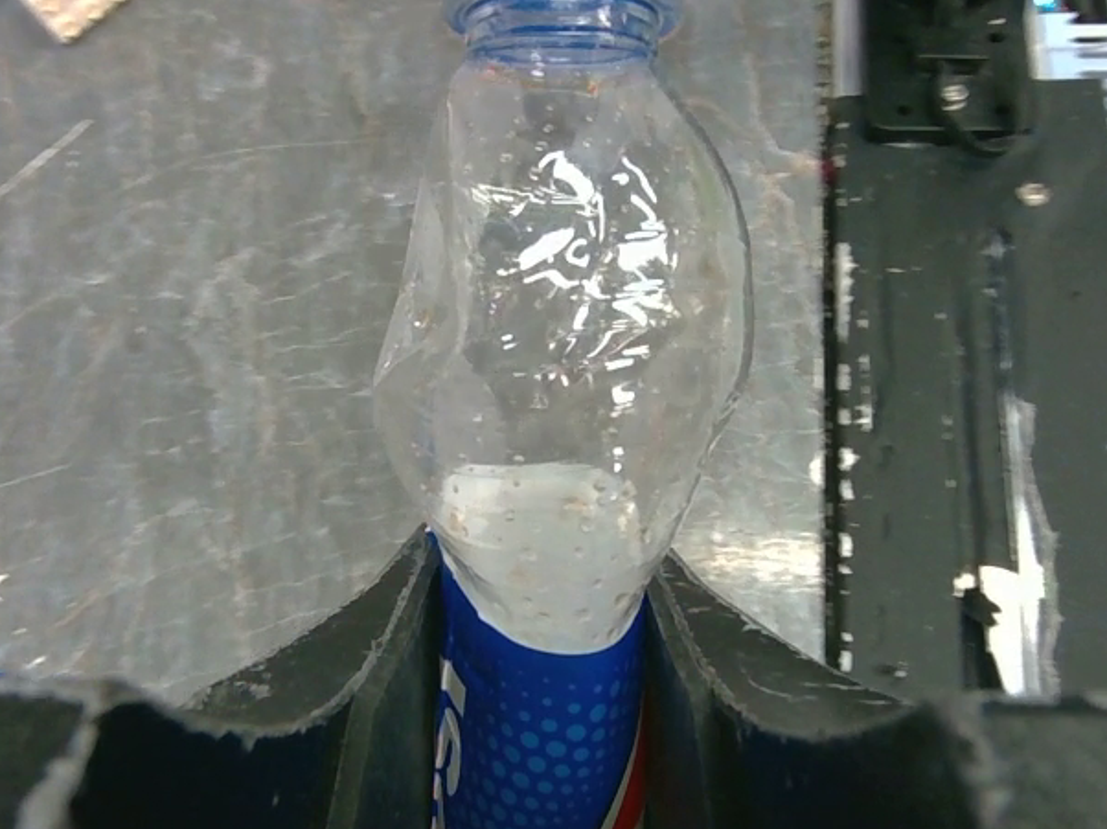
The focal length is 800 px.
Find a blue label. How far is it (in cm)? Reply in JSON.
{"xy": [541, 712], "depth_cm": 9.2}
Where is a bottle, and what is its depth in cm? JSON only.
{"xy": [563, 364], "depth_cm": 8.3}
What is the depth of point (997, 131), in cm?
33.1
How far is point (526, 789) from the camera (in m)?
0.096
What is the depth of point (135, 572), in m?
0.320
